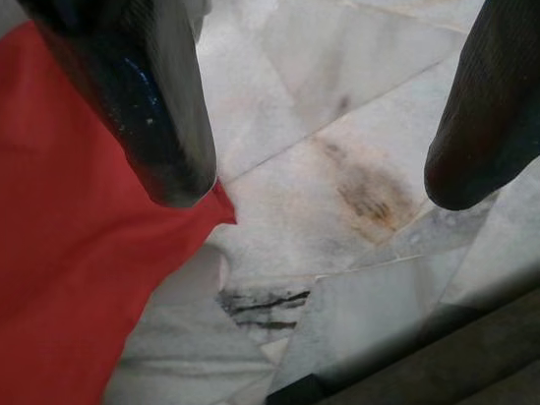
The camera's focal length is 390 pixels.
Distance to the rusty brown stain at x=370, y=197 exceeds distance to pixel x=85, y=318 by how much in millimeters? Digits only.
318

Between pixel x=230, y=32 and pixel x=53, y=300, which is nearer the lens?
pixel x=53, y=300

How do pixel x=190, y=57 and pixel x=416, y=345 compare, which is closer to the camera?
pixel x=190, y=57

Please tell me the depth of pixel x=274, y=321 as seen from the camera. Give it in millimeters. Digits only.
786

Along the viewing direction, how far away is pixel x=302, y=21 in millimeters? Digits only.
549

